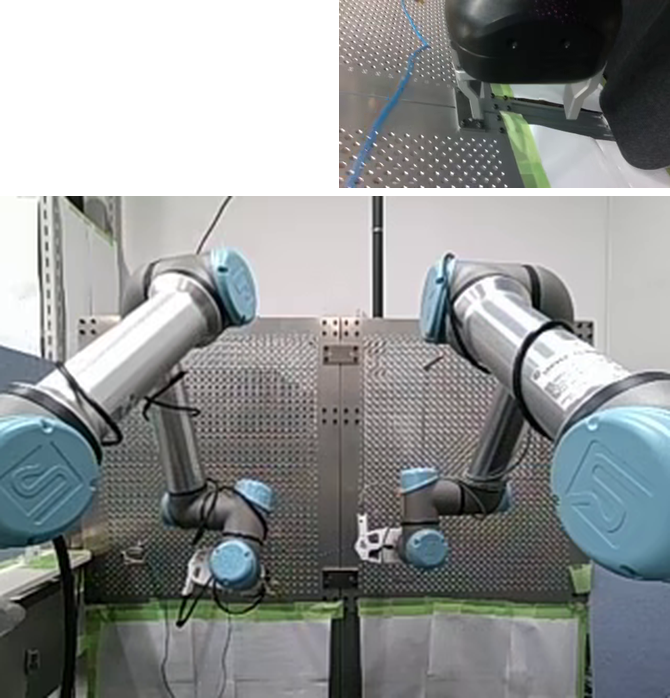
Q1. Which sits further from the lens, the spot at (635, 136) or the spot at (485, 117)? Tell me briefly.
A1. The spot at (635, 136) is further away.

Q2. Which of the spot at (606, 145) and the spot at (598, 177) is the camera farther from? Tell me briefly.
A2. I think the spot at (606, 145).

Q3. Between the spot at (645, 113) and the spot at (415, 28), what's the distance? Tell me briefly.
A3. 53.8 cm or so.

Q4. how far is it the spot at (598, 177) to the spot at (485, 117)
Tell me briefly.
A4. Roughly 24.7 cm.

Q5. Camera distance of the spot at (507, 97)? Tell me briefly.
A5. Roughly 50.8 cm from the viewpoint.

